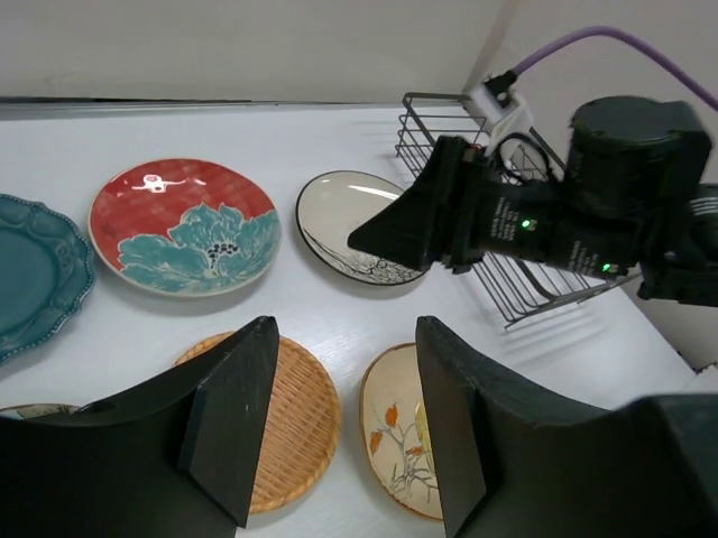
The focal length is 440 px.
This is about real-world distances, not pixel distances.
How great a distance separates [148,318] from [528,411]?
474 mm

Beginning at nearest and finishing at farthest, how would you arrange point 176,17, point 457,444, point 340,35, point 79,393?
1. point 457,444
2. point 79,393
3. point 176,17
4. point 340,35

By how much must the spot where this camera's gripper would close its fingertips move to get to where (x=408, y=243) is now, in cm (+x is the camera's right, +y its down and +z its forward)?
(4.1, -4.0, 18.5)

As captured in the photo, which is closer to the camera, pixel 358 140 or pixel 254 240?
pixel 254 240

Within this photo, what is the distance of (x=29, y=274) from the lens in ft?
1.46

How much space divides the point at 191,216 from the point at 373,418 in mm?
333

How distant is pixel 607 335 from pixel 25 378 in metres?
0.76

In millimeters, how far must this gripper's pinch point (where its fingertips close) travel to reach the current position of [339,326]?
393

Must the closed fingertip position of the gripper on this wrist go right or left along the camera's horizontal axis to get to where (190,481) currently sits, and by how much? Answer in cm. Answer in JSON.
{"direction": "left", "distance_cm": 2.4}

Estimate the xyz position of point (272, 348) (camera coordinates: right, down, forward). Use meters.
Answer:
(-0.030, 0.024, 0.144)

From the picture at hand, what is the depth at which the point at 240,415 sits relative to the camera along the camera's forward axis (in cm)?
10.6

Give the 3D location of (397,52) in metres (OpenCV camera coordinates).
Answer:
(0.068, -0.426, 0.832)

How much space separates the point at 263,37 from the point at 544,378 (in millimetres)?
658

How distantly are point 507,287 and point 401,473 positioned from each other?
0.35 m

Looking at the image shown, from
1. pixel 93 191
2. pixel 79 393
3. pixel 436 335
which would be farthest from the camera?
pixel 93 191

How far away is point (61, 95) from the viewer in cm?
60.3

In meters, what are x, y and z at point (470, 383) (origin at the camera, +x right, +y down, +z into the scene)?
(0.021, 0.021, 0.085)

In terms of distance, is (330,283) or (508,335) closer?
(330,283)

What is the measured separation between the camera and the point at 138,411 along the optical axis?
0.07 metres

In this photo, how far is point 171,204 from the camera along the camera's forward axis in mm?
549

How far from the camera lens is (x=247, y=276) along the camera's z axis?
51.5 centimetres

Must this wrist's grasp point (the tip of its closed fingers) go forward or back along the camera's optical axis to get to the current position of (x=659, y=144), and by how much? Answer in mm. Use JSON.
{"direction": "forward", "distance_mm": 82}

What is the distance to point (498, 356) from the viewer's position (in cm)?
59.6

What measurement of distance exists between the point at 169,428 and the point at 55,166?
60.5 centimetres

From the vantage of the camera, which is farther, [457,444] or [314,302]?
[314,302]

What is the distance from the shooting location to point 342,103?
868 mm

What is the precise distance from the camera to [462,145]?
29.9 centimetres
